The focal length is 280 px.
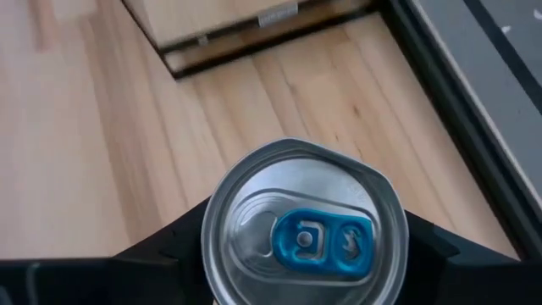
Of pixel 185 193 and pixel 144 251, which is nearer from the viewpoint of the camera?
pixel 144 251

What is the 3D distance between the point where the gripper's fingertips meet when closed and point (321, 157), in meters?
0.036

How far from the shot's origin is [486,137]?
0.728 ft

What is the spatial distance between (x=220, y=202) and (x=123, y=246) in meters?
0.181

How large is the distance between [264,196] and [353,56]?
0.725 feet

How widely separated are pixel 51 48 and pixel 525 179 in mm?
426

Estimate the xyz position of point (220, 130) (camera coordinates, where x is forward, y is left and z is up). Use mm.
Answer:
(237, 42, 20)

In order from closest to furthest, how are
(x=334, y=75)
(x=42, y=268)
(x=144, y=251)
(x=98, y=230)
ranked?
(x=42, y=268), (x=144, y=251), (x=98, y=230), (x=334, y=75)

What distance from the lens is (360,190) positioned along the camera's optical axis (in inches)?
2.96

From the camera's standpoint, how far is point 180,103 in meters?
0.243

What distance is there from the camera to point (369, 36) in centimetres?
25.9

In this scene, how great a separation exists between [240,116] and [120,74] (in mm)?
118

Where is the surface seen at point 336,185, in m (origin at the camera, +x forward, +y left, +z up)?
(0.076, -0.019, -0.009)

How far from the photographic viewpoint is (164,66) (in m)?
0.252

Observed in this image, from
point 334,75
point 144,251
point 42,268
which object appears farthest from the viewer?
point 334,75

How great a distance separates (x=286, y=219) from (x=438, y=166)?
8.33 inches

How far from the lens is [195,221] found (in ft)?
0.256

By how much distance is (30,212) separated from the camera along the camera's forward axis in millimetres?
220

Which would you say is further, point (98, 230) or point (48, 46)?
point (48, 46)

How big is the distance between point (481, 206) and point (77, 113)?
0.354m

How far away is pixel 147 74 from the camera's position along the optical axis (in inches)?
9.86

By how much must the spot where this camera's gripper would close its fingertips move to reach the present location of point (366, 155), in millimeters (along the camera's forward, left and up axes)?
(124, -72, 17)

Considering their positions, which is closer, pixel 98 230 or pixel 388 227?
pixel 388 227

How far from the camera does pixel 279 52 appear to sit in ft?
0.836

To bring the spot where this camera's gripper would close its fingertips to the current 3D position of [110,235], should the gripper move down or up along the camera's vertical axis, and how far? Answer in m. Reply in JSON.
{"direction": "down", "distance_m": 0.046}

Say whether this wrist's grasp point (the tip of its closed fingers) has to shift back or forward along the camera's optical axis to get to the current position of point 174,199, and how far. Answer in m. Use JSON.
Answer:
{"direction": "forward", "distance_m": 0.114}

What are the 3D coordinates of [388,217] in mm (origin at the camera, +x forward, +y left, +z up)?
(73, -32, -17)
